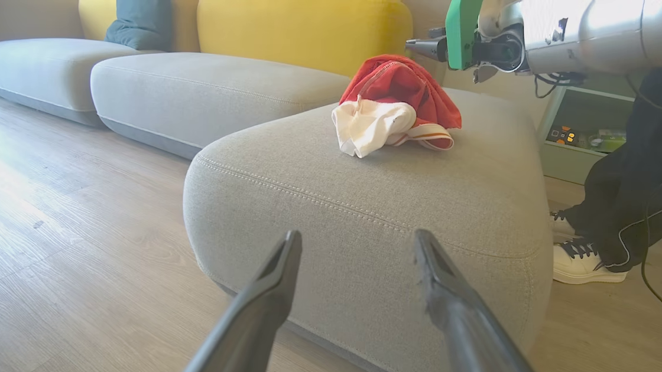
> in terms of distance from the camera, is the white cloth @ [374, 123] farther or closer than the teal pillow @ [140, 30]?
closer
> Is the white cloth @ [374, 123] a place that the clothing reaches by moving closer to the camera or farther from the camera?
closer
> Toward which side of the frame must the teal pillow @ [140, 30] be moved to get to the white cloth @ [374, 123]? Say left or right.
right
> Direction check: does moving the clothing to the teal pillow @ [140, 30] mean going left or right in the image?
left
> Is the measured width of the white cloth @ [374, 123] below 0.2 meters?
yes
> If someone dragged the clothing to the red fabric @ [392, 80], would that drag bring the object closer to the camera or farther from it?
closer
